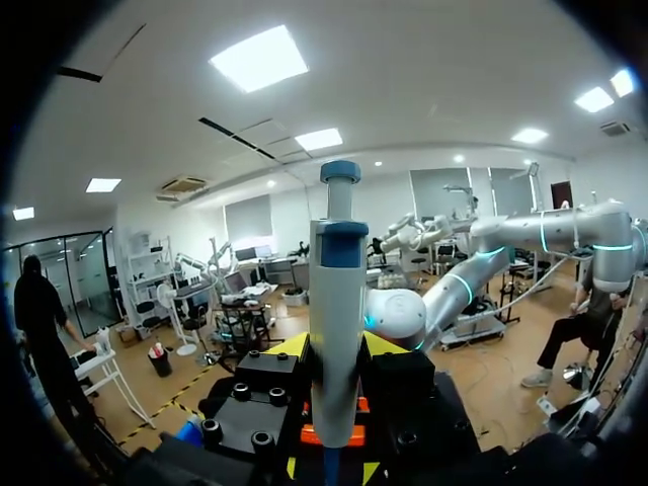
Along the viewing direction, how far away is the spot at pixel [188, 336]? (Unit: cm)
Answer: About 259.1 centimetres.
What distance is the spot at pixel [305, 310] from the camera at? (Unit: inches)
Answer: About 139.8 inches.
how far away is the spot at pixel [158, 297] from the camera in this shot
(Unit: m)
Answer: About 2.063 metres.
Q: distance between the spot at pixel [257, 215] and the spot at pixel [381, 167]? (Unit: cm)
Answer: About 345.1 centimetres.
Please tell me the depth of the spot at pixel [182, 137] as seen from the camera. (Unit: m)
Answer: About 1.713 metres.
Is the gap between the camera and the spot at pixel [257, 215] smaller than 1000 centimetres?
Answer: Yes.
